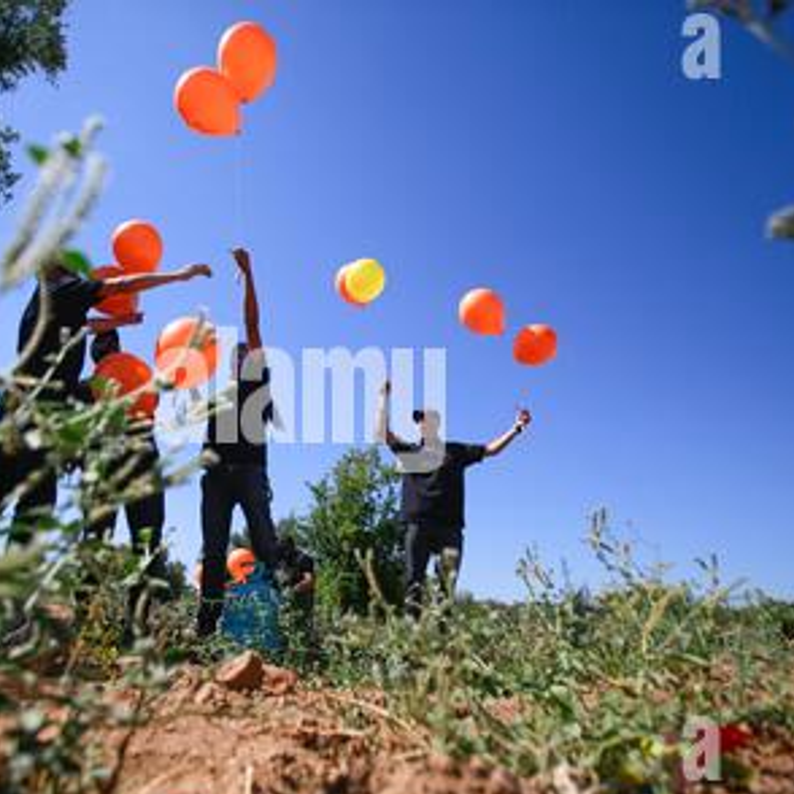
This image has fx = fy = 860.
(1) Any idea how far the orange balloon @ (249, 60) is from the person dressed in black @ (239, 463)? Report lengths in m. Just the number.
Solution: 1.92
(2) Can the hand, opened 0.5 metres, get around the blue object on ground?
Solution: yep
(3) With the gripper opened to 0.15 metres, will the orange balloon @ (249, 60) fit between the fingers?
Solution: nope
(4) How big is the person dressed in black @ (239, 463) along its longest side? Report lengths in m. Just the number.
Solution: 1.91
